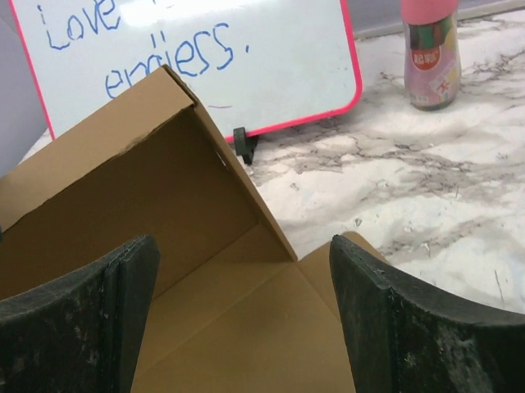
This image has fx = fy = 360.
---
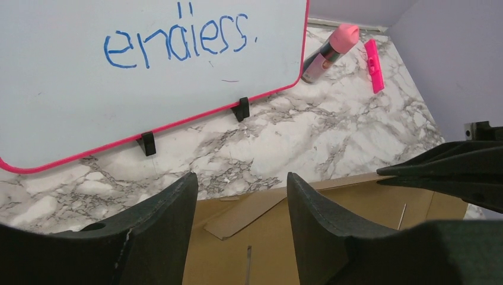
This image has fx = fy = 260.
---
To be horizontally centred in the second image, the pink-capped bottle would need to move left.
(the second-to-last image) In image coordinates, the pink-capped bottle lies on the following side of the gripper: right.
